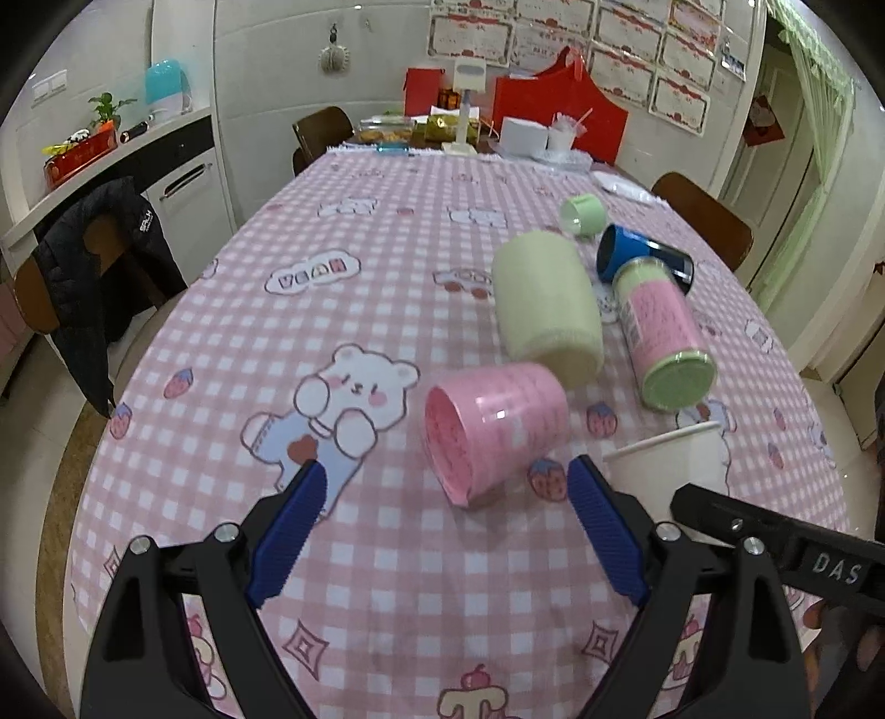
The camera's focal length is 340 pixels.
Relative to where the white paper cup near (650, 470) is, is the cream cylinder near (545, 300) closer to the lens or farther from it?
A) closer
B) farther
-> B)
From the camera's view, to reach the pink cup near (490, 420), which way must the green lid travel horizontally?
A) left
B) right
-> A)
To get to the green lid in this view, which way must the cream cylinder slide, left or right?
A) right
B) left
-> A)
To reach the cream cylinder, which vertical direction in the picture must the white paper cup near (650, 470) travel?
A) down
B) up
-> B)
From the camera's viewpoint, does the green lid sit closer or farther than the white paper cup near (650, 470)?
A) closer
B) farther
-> B)
